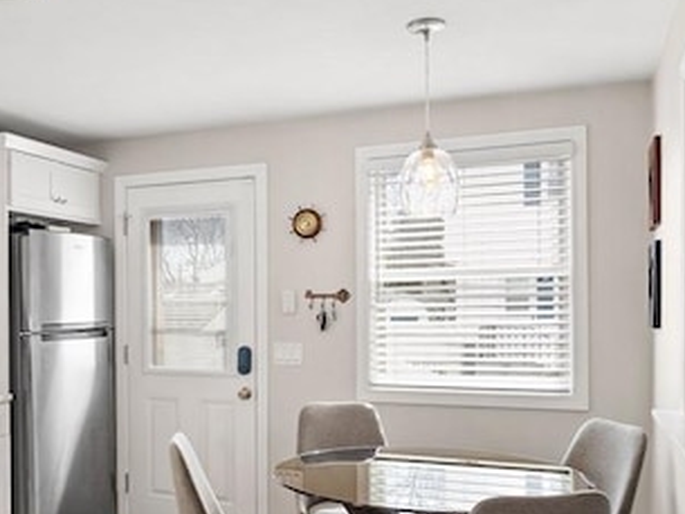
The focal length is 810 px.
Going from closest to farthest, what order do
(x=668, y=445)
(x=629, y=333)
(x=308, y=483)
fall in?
(x=308, y=483), (x=668, y=445), (x=629, y=333)

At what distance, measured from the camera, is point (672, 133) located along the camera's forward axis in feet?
10.3

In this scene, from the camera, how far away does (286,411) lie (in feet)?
14.4

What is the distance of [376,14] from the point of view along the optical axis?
302 cm

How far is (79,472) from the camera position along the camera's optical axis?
4.24 m

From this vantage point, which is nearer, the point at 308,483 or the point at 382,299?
the point at 308,483

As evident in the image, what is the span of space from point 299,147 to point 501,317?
1.40m

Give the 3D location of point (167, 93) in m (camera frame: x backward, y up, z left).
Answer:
(-3.88, 0.78, 0.84)

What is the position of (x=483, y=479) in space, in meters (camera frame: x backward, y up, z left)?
(-2.87, -0.77, -0.48)

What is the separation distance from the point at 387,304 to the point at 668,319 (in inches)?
58.9

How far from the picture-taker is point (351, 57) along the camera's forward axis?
3499 millimetres

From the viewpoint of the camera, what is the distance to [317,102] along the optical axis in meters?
4.20

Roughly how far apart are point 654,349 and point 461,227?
3.45 feet

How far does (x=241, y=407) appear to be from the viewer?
4480 millimetres

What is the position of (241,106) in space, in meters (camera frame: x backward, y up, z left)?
(-4.21, 0.76, 0.53)

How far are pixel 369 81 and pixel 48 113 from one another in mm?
1653

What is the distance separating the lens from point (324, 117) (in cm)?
449

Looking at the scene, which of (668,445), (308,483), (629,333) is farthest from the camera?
(629,333)

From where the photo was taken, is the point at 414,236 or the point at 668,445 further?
the point at 414,236

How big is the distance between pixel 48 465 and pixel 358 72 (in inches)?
97.8

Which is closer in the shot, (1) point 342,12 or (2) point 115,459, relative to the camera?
(1) point 342,12

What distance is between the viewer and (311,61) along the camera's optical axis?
11.6ft

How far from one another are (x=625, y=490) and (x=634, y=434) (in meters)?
0.21
